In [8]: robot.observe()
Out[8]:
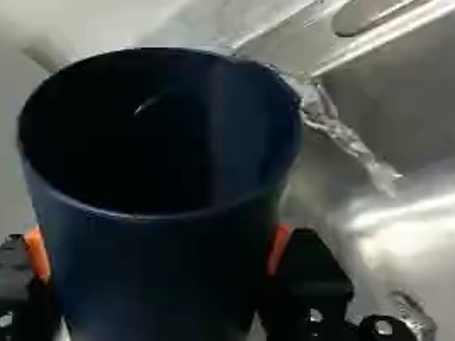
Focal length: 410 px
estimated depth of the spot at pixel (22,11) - 52.3 cm.
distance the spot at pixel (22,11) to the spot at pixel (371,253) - 55.2 cm.
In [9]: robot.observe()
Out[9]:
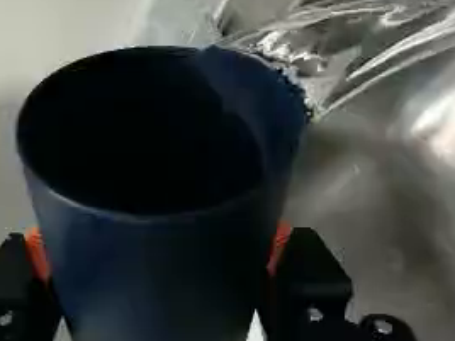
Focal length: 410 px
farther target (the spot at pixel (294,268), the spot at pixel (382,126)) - The spot at pixel (382,126).
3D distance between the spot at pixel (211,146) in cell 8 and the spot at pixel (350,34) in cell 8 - 29.0 cm.
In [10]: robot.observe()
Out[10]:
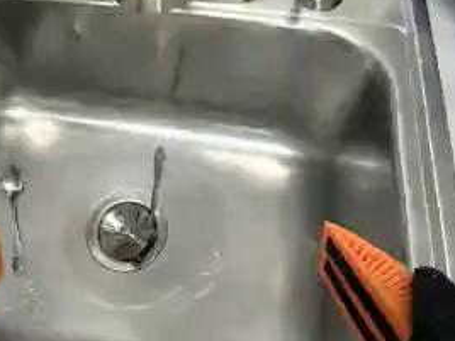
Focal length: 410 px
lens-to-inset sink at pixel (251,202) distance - 57.4 cm.
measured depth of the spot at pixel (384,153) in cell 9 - 46.9 cm.
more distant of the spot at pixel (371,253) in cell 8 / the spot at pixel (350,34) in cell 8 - The spot at pixel (371,253) in cell 8.
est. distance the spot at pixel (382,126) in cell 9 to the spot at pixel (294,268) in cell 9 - 37.4 cm.
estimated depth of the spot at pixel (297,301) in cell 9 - 13.0 cm.
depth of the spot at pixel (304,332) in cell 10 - 49.2 cm.
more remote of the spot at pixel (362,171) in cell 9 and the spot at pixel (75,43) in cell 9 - The spot at pixel (75,43) in cell 9.
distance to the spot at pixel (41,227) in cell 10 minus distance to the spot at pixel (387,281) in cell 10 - 38.1 cm.
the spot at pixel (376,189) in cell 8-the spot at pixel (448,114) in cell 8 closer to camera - The spot at pixel (448,114) in cell 8.
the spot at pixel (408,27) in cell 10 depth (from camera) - 45.5 cm.
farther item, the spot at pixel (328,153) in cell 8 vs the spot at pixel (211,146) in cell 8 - The spot at pixel (328,153) in cell 8.
